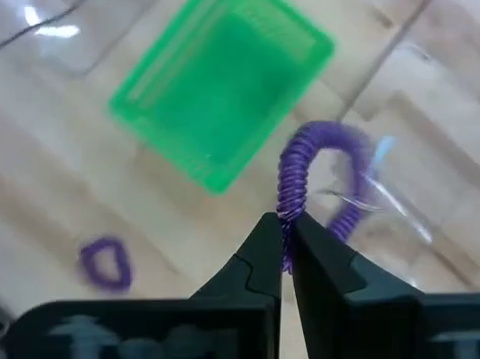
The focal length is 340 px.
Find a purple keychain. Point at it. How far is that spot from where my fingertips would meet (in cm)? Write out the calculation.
Where the fingertips would meet: at (292, 231), depth ≈ 10.9 cm
Purple keychain: at (119, 285), depth ≈ 31.2 cm
Forward = object depth − fingertip depth = 31.2 − 10.9 = 20.3 cm
Right of the fingertips ≈ -14.2 cm
Down from the fingertips ≈ 8.6 cm
Distance = √(forward² + right² + down²) = √(20.3² + (-14.2)² + 8.6²) = 26.2 cm
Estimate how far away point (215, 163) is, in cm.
30.9
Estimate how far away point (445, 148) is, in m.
0.32
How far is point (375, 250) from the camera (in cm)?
32.3
